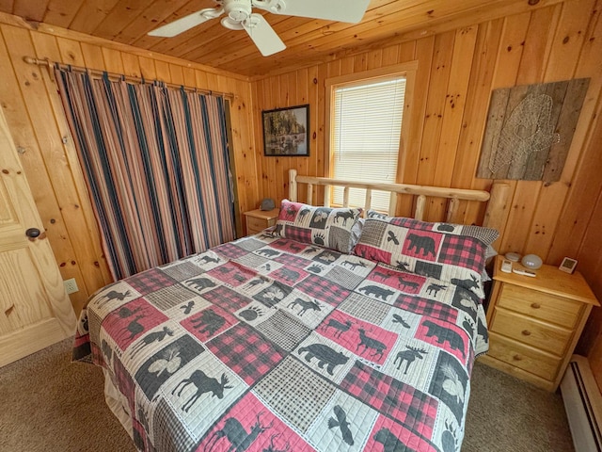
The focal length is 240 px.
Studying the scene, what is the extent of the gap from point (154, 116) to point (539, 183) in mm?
3007

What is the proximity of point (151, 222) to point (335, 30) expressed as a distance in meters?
2.22

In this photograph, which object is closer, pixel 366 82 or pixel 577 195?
pixel 577 195

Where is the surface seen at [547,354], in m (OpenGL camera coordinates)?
(1.48, -0.77, -1.46)

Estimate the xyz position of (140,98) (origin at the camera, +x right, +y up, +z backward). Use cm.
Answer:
(-137, 109, -207)

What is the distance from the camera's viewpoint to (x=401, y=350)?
1039 mm

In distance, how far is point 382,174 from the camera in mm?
2225

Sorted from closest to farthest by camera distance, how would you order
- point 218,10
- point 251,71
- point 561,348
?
point 218,10 → point 561,348 → point 251,71

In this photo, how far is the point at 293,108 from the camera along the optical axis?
260cm

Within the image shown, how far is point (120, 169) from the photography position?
6.67 feet

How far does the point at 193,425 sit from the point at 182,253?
203 centimetres

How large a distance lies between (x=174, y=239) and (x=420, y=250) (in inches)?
88.6

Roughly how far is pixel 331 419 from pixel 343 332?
1.29 ft

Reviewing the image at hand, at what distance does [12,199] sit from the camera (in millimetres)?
1660

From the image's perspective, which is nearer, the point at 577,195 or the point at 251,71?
the point at 577,195

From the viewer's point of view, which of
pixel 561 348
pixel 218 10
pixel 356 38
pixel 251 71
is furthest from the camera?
pixel 251 71

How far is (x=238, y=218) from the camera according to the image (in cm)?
307

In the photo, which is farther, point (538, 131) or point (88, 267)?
point (88, 267)

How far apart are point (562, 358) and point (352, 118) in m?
2.24

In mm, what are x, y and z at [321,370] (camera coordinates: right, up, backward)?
(80, -568, -958)

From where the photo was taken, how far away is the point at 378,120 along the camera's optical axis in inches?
84.4

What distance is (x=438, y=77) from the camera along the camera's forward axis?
1791mm

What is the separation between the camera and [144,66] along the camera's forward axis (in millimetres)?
2102
